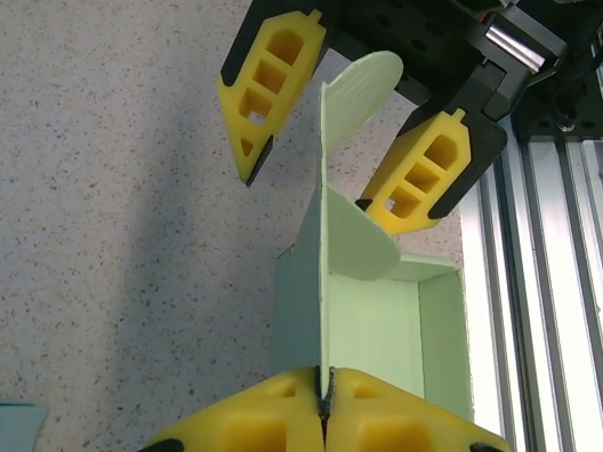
- How much distance lies between the point at (523, 233) and the point at (113, 421), point to point (centimetres)? Format: JSON
- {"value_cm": 31.7}
- Would you say the point at (59, 134) is behind the point at (444, 333), depth-wise, from the camera's view? Format: JSON
- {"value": true}
- distance from camera to the point at (113, 421) (centimetres)? Format: JSON
- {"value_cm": 29.7}
- Quick check: how far is the point at (489, 57) from the point at (25, 31) (centimetres)? Format: JSON
- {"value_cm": 44.0}
- Tell me the distance from the viewpoint to the point at (489, 57). Measure in centimetres. Format: JSON
- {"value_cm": 14.7}
- If I'm looking through this camera, how far away is the point at (523, 233) (centimetres)? Format: JSON
- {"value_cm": 32.3}
- Is the point at (25, 31) less than 20 cm from the camera? Format: JSON
- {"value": false}
